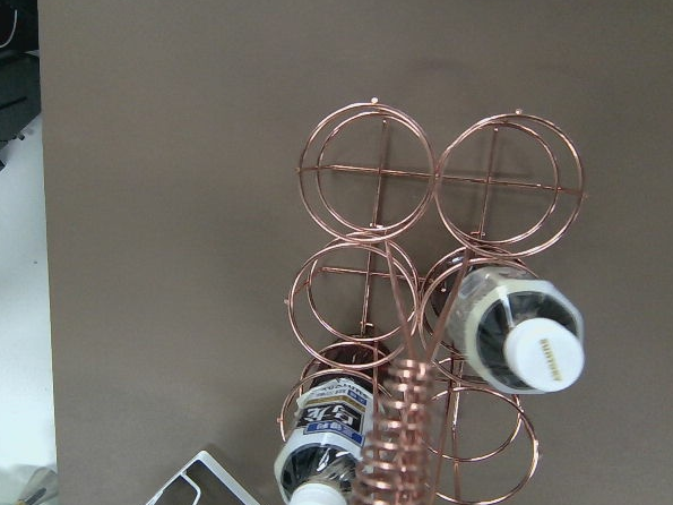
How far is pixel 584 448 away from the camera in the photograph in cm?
45.1

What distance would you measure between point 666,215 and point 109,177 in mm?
468

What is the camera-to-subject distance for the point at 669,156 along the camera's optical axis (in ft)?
1.34

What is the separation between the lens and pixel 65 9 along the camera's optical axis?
0.45 metres

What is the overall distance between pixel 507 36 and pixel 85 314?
0.44 metres

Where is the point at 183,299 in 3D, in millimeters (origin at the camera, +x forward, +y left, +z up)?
(479, 139, -43)

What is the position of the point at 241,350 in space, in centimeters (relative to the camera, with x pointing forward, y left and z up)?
(47.9, 8.7, -8.9)

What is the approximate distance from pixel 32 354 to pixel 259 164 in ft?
1.28

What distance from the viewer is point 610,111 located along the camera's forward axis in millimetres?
410

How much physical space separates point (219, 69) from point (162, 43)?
5.4 centimetres

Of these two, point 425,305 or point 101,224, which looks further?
point 101,224

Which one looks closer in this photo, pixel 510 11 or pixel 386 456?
pixel 386 456

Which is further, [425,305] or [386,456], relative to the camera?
[425,305]

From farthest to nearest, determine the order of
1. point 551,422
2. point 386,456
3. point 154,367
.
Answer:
point 154,367 > point 551,422 > point 386,456

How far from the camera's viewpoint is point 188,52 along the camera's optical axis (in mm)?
445

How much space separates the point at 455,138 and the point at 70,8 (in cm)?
34.4

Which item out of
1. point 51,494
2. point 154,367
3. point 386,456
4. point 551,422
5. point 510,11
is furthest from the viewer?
point 51,494

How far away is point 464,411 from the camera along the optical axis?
0.46 m

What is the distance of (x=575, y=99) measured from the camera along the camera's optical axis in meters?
0.41

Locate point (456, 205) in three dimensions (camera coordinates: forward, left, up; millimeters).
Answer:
(436, -99, 39)

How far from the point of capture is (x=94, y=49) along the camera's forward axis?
45.4cm

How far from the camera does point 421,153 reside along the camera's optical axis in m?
0.43

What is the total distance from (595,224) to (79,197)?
1.457 ft
